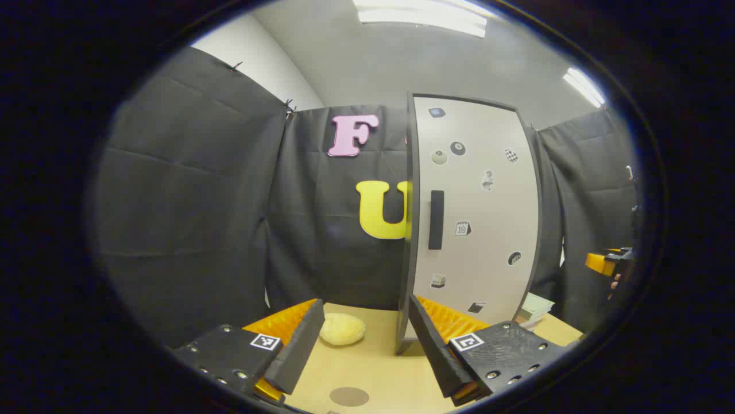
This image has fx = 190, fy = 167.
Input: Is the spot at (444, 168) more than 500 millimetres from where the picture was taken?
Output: No
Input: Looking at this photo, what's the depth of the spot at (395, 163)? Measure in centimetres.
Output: 91.7
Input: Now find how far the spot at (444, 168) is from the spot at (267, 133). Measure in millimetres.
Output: 1099
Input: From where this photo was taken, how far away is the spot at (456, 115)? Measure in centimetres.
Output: 38.7
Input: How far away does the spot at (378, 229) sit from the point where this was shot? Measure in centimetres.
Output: 86.0
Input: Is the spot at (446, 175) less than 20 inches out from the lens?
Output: Yes
